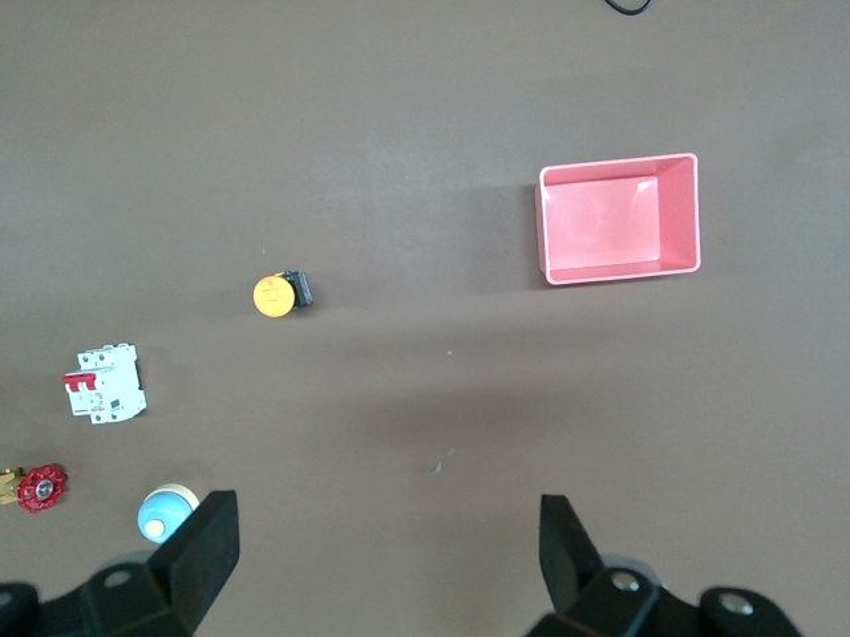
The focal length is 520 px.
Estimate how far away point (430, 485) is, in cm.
58.8
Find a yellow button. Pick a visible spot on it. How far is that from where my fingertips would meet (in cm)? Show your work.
Where the fingertips would meet: at (394, 507), depth ≈ 16.4 cm
Yellow button: at (272, 292), depth ≈ 48.2 cm
Forward = object depth − fingertip depth = 48.2 − 16.4 = 31.8 cm
Right of the fingertips ≈ -13.5 cm
Down from the fingertips ≈ -8.6 cm
Straight-line distance = √(forward² + right² + down²) = √(31.8² + (-13.5)² + (-8.6)²) = 35.6 cm
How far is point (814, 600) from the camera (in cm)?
59.5
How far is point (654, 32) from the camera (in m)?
0.514
